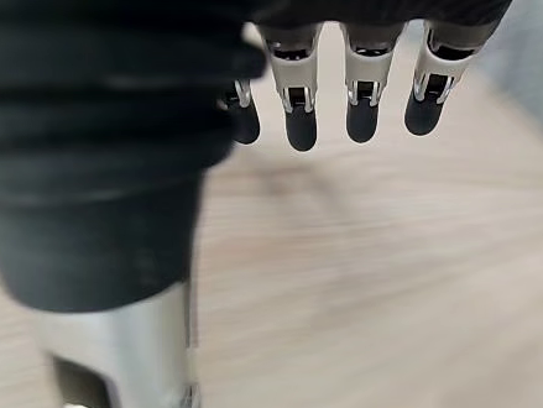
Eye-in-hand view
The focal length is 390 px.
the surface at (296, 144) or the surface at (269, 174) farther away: the surface at (269, 174)
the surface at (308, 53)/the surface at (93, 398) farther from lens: the surface at (308, 53)
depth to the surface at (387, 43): 123 millimetres
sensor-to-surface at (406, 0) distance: 66 millimetres
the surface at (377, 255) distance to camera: 205 millimetres
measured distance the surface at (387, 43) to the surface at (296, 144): 52 millimetres
